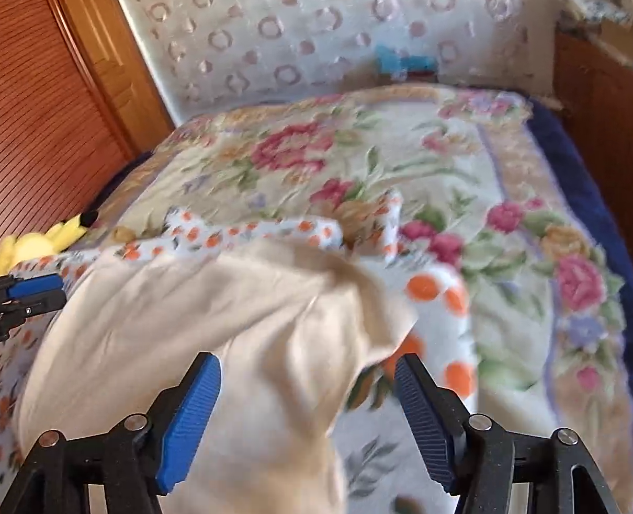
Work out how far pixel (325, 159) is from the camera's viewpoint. ~78.9 centimetres
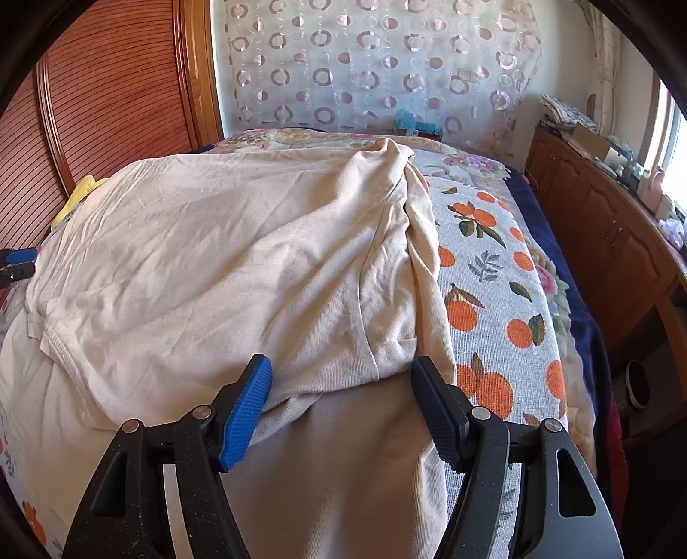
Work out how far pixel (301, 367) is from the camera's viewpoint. ~11.5 centimetres
